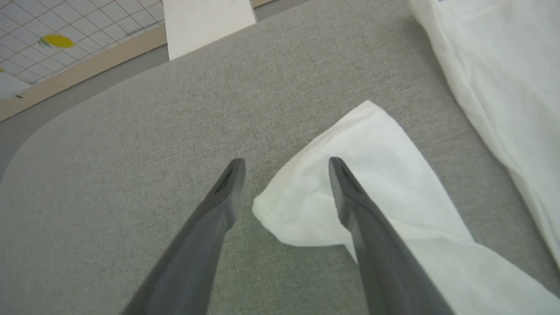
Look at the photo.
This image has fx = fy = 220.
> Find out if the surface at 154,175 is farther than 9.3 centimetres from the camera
Yes
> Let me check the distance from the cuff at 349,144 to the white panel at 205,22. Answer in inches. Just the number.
21.3
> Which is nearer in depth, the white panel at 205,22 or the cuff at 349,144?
cuff
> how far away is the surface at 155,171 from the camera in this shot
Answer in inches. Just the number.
6.6
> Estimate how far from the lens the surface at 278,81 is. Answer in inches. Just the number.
6.6
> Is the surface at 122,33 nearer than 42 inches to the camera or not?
Yes
